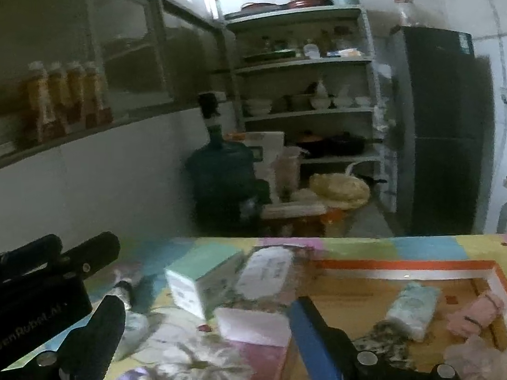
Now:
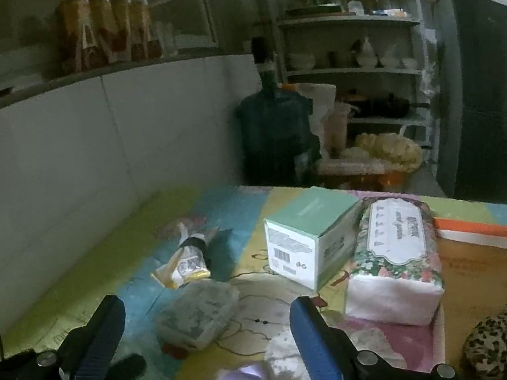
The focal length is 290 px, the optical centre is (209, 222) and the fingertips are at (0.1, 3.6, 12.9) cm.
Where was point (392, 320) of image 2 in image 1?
[259, 342]
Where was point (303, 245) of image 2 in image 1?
[188, 287]
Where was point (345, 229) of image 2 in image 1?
[225, 273]
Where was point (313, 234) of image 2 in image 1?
[192, 278]
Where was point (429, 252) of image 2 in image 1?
[284, 290]
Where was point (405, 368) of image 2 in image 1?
[253, 377]
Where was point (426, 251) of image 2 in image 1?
[281, 289]
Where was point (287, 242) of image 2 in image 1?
[180, 284]
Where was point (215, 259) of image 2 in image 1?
[139, 297]
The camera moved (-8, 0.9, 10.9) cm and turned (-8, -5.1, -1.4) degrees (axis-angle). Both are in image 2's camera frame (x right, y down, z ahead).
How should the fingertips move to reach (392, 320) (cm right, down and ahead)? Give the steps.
In image 1: (259, 342)
Lens distortion: too large to triangulate
Estimated depth ≈ 20.3 cm
Right of the camera ≈ 15.8 cm
Down from the camera ≈ 8.5 cm
From the fingertips = (right, down, depth) - fingertips = (15.8, 8.5, 20.3) - (0.1, 3.6, 12.9) = (15.7, 4.9, 7.4) cm
Is that point where the fingertips would close? no
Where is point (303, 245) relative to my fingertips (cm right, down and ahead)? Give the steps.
In image 1: (188, 287)
Lens distortion: small
Without the rotation = (188, 287) rotated by (8, 5.1, 1.4) degrees = (213, 245)
Shift in x = 213 - 303 = -90 px
Pixels from centre = 213 - 209 = 4 px
Depth = (focal length × move right - pixels from centre × move ahead) / shift = (290 × (-8) - 4 × 10.9) / (-90) = (-2320 - 43.6) / (-90) = -2363.6 / (-90) = 26.3 cm
Right of the camera ≈ 8.8 cm
Down from the camera ≈ 2.2 cm
From the fingertips = (right, down, depth) - fingertips = (8.8, 2.2, 26.3) - (0.1, 3.6, 12.9) = (8.7, -1.4, 13.4) cm
Is that point where the fingertips would close? no
